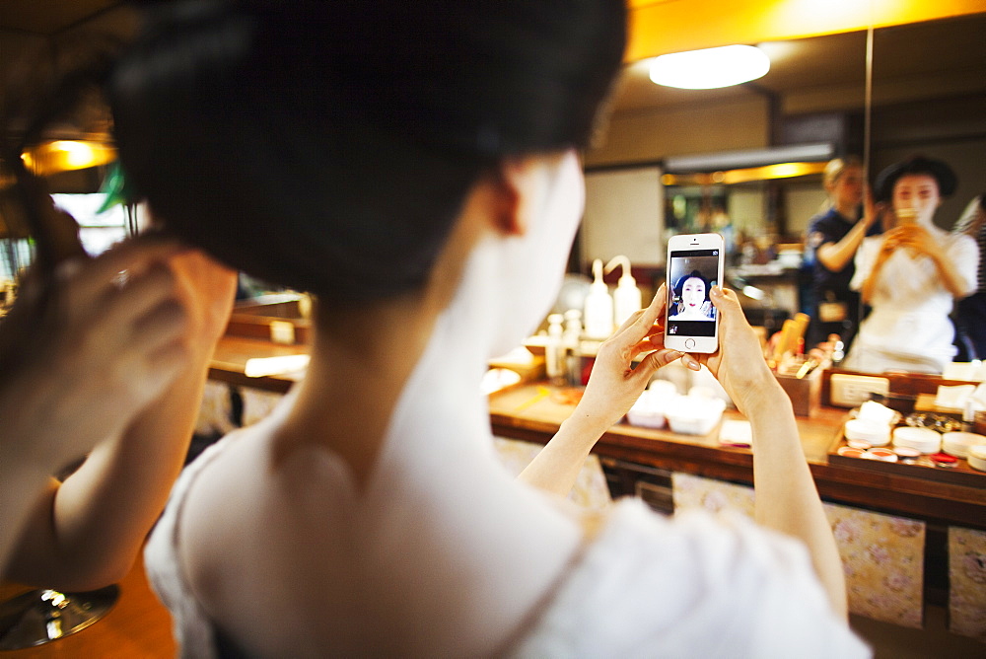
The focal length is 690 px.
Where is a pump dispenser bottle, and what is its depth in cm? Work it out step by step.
Location: (598, 306)
Edges: (598, 258), (598, 338)
Apparent size = 338 - 258 = 80 px
Actual size ≈ 17.3 cm
Depth = focal length × actual size / apparent size = 690 × 17.3 / 80 = 149.2 cm
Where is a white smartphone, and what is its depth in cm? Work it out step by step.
Location: (693, 292)
Edges: (689, 351), (696, 234)
Apparent size = √((696 - 689)² + (351 - 234)²) = 117 px
Actual size ≈ 11.7 cm
Depth = focal length × actual size / apparent size = 690 × 11.7 / 117 = 69.0 cm
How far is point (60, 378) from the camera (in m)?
0.450
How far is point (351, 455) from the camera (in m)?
0.468
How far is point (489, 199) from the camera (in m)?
0.445
